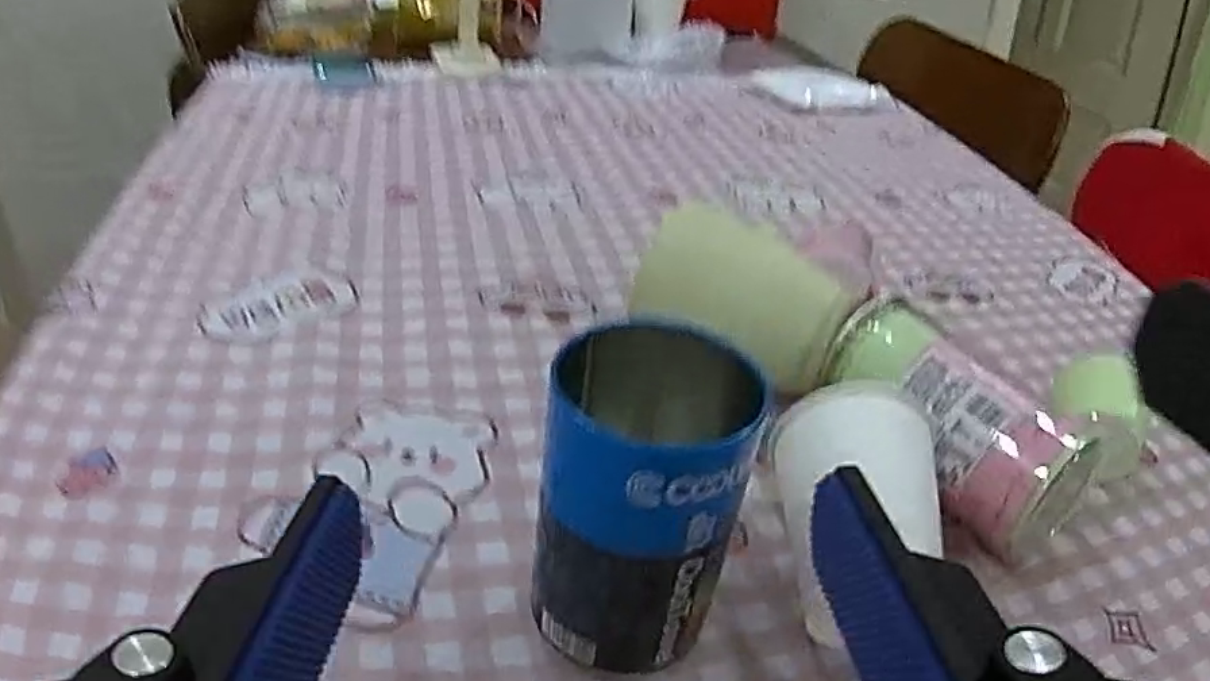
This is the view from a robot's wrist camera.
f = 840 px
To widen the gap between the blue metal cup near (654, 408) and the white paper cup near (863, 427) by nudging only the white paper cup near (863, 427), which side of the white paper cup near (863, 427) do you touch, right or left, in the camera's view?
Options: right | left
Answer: left
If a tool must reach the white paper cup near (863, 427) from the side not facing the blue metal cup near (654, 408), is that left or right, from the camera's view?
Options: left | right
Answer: right
